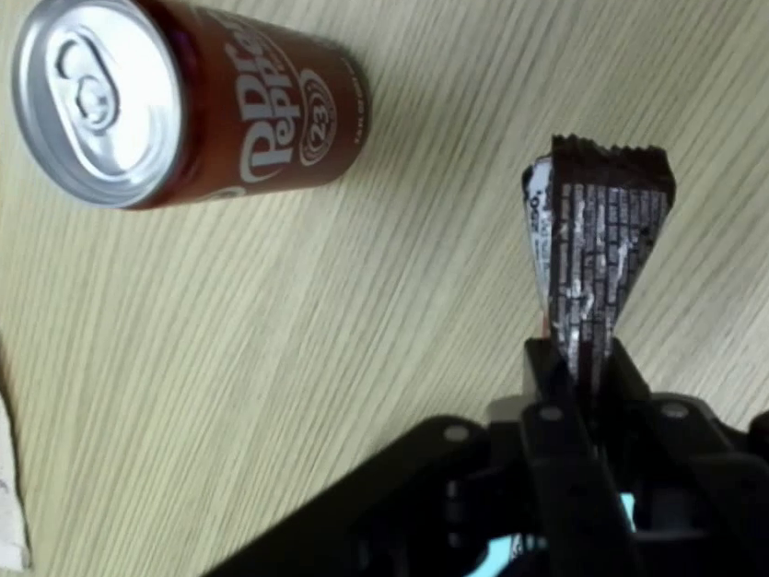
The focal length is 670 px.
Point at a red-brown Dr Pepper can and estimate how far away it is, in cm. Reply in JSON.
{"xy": [186, 103], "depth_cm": 16.3}
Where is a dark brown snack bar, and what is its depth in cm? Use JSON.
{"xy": [600, 191], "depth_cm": 14.3}
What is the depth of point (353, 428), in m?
0.293
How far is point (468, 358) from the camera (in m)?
0.267
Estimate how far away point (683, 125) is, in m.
0.221
